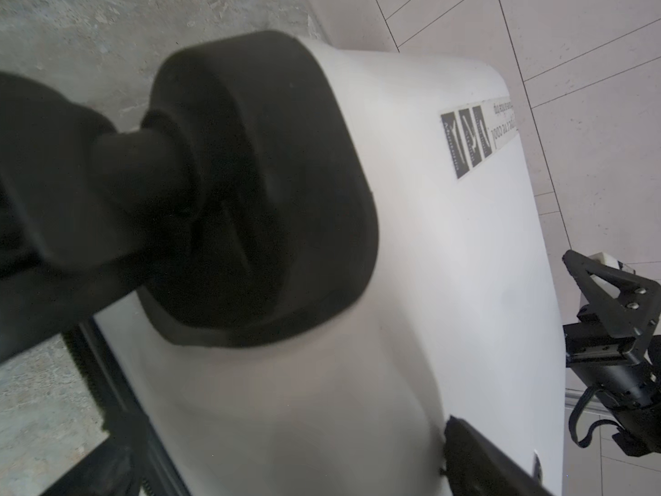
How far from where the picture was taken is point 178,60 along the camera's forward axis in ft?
0.218

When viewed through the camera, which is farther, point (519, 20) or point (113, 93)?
point (519, 20)

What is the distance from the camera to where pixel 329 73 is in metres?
0.082

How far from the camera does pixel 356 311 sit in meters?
0.079

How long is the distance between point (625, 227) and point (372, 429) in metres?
0.611

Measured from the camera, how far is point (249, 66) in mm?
69

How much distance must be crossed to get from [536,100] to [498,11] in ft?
0.391

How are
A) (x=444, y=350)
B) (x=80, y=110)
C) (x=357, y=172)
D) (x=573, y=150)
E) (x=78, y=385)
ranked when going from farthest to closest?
(x=573, y=150)
(x=78, y=385)
(x=444, y=350)
(x=357, y=172)
(x=80, y=110)

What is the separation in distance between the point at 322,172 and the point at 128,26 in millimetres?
300

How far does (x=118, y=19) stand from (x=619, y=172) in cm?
61.9

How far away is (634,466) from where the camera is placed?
26.93 inches

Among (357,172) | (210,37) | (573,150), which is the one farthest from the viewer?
(573,150)

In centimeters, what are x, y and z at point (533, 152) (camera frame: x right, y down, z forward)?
(29.4, -13.0, 49.6)

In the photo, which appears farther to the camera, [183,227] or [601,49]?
[601,49]

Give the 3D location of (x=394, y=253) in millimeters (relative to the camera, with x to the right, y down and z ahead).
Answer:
(17, 2, 89)

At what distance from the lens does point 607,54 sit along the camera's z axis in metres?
0.399

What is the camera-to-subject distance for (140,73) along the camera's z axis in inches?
10.01

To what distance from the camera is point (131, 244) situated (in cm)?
5.7

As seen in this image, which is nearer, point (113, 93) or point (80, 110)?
point (80, 110)

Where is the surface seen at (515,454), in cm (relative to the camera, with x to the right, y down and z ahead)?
(8.1, 8.6, 14.5)

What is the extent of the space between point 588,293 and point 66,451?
0.487 meters

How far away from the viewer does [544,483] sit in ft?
0.563

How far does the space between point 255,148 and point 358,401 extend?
0.065 meters
